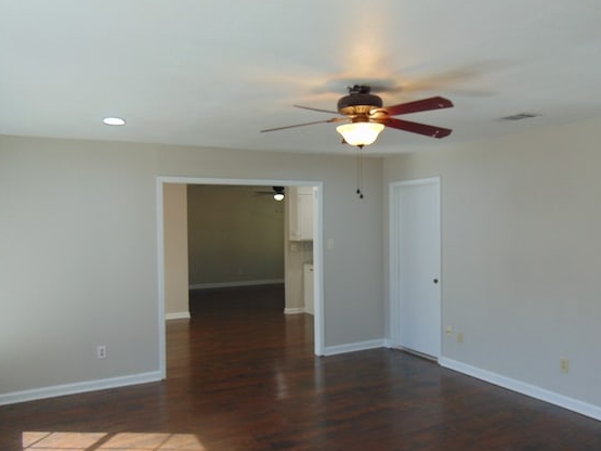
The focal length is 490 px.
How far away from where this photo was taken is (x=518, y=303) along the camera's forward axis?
4419 mm

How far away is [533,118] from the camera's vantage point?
12.3 feet

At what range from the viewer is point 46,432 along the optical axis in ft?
12.3

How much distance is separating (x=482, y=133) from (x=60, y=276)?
4105 mm

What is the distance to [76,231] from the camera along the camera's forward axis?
465cm

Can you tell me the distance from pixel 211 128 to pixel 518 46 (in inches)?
102

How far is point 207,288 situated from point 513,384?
328 inches

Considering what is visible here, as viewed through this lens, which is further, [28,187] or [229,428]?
[28,187]

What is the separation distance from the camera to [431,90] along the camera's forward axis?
2.92 metres

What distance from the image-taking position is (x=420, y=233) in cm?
570

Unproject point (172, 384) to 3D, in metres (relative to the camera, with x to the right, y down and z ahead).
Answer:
(-1.26, 1.57, 4.81)

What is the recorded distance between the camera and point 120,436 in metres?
3.63

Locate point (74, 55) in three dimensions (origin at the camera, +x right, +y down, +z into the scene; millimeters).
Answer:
(-1060, -794, 2346)

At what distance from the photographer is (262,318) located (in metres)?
8.07

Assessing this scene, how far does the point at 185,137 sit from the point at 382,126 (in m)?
2.40

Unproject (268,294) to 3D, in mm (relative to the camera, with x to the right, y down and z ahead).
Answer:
(-708, 1509, 10666)

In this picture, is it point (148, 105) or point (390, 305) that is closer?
point (148, 105)

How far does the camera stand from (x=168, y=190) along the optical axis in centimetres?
780

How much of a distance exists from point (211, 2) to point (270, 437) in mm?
2952

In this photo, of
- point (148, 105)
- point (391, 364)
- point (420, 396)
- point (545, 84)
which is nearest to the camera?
point (545, 84)

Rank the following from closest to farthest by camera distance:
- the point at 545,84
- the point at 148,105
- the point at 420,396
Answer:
the point at 545,84, the point at 148,105, the point at 420,396

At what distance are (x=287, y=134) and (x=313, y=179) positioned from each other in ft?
4.66

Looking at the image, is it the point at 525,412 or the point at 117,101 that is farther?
the point at 525,412
